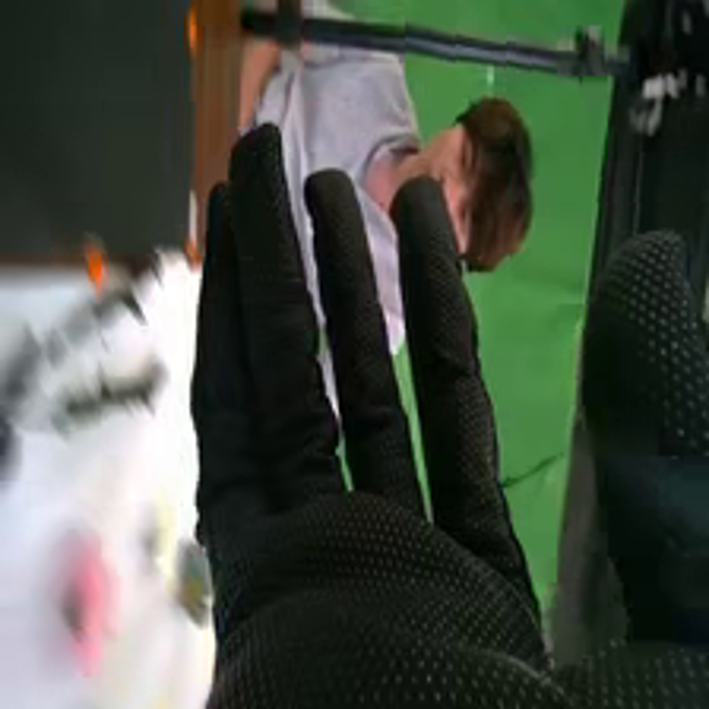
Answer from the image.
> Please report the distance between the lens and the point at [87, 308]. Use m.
0.191 m.
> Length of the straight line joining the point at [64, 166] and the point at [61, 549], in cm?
10.8 cm.
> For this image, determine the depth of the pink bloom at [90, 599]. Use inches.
7.9 in.
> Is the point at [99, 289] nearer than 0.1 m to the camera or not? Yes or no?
No.
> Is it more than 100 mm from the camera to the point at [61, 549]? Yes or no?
Yes.
